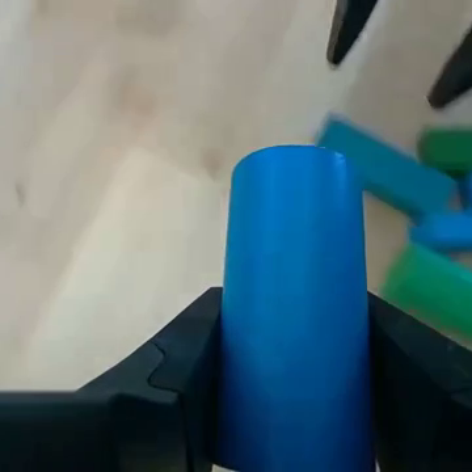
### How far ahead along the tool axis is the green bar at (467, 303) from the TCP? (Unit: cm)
7.0

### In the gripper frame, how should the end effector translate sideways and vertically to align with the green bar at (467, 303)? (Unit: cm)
8.8 right, 3.5 down

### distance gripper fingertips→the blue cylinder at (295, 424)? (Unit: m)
0.038

